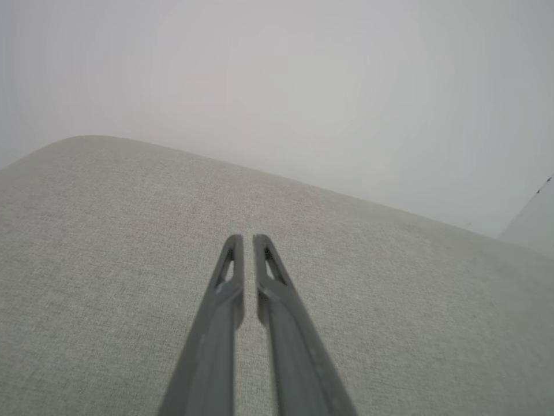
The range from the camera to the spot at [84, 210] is 27.9 cm.
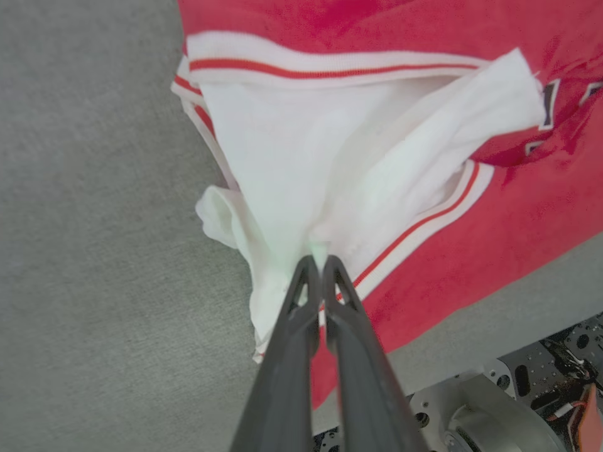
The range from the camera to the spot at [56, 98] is 17.0 cm.
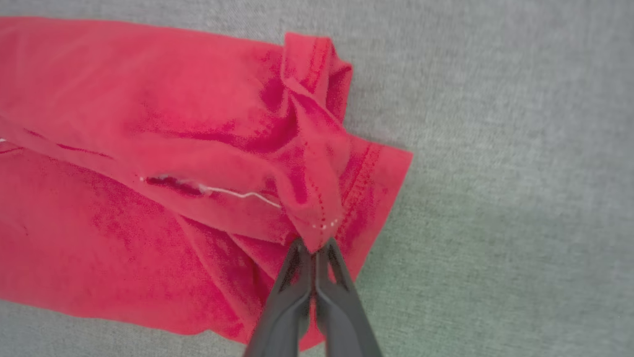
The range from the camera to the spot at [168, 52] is 12.9 cm.
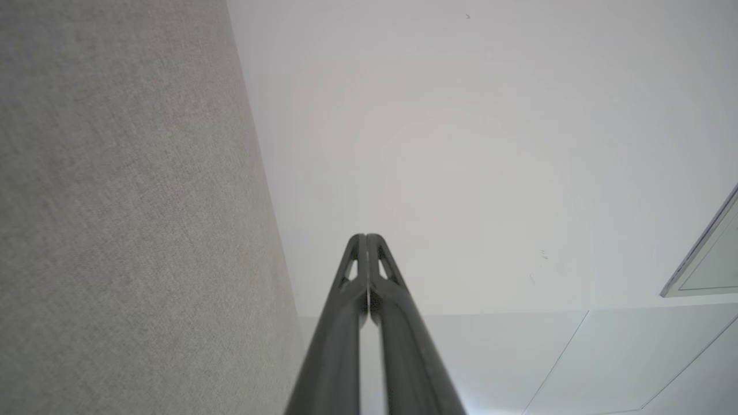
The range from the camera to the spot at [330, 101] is 53.0 cm.
